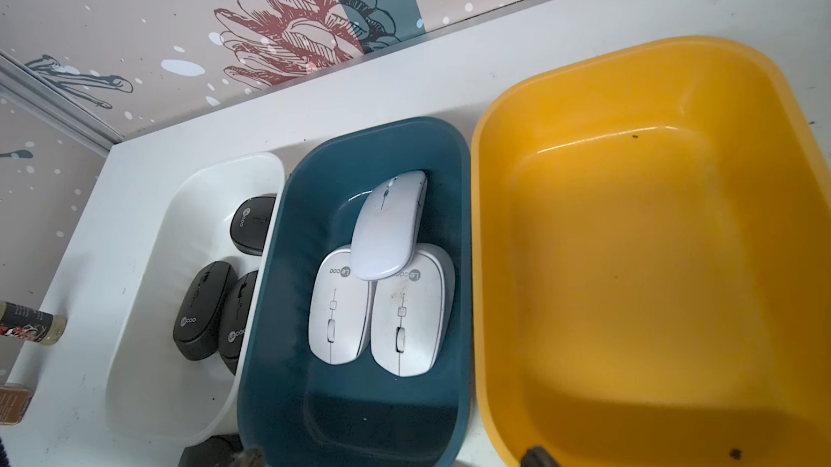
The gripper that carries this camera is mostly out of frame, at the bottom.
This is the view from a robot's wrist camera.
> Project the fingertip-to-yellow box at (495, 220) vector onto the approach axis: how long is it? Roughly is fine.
19 cm.
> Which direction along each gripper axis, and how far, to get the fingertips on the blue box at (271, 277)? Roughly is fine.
10 cm to the left, then 5 cm down, then 19 cm forward.
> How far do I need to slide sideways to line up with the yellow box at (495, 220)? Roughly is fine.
7 cm to the right.
